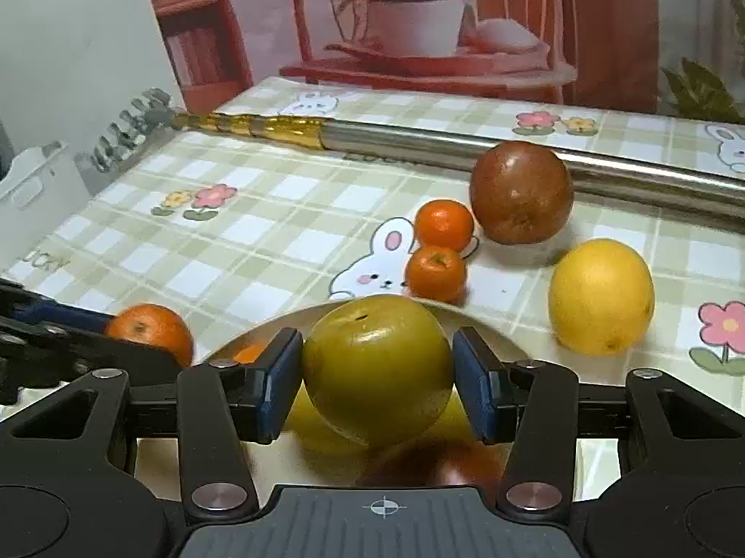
The width of the yellow-green fruit at pixel (376, 358) is 39 millimetres.
The distance between the lens and the lemon at pixel (603, 284) is 230 millimetres.
In camera coordinates, the yellow-green fruit at pixel (376, 358) has a depth of 128 millimetres.
